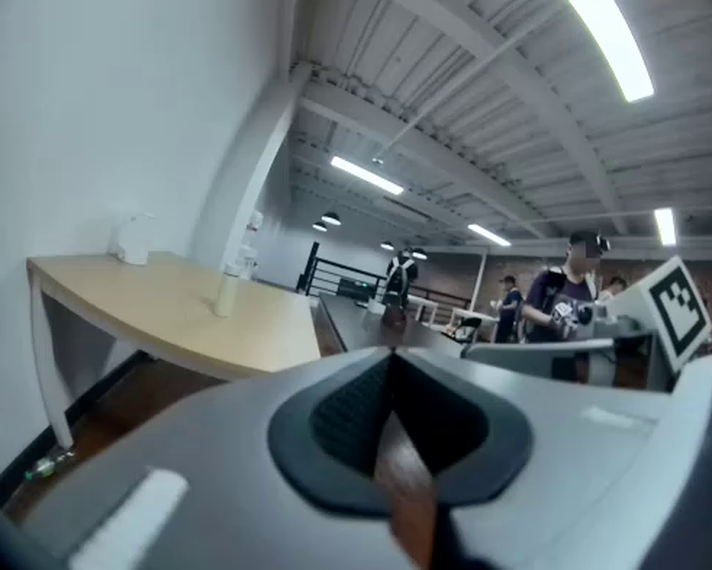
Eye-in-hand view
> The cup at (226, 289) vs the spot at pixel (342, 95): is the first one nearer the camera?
Yep
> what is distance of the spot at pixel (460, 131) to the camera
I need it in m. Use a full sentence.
Looking through the camera, the spot at pixel (460, 131) is about 1.93 m away.
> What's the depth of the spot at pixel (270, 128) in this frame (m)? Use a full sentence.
The spot at pixel (270, 128) appears at a camera distance of 1.61 m.
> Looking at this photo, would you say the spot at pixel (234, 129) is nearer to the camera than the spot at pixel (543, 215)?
Yep
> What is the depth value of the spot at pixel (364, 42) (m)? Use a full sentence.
Looking through the camera, the spot at pixel (364, 42) is about 1.19 m away.
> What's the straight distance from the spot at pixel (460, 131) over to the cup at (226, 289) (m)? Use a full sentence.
As the crow flies, the spot at pixel (460, 131) to the cup at (226, 289) is 2.70 m.
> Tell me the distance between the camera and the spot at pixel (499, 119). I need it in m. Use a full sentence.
The spot at pixel (499, 119) has a depth from the camera of 1.51 m.
